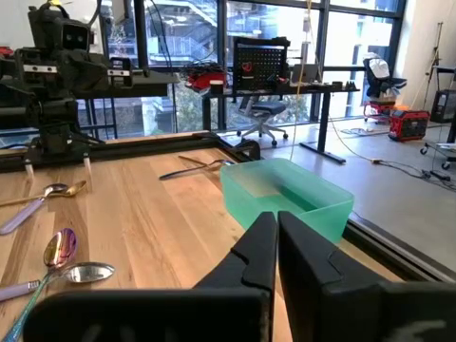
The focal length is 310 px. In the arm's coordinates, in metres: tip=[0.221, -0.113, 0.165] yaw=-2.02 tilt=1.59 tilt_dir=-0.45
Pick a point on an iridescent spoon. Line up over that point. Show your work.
Iridescent spoon: pixel (61, 250)
Going straight down, the gripper lands: below the image
Gap right in the image ~ -0.228 m
Gap up in the image ~ 0.221 m
Image right, in the arm's axes = (cos(yaw), sin(yaw)) = (cos(-2.02), sin(-2.02)) = (-0.434, -0.901)
Image up, in the arm's axes = (-sin(yaw), cos(yaw)) = (0.901, -0.434)
Move = gap right * image right + gap up * image up = -0.228 * (-0.434, -0.901) + 0.221 * (0.901, -0.434) = (0.298, 0.110) m
New position = tip + move = (0.221, -0.113) + (0.298, 0.110) = (0.519, -0.003) m
Distance to move = sqrt(0.298**2 + 0.110**2) = 0.318 m
Lined up to begin with (within 0.02 m)? 0.318 >= 0.02, so no
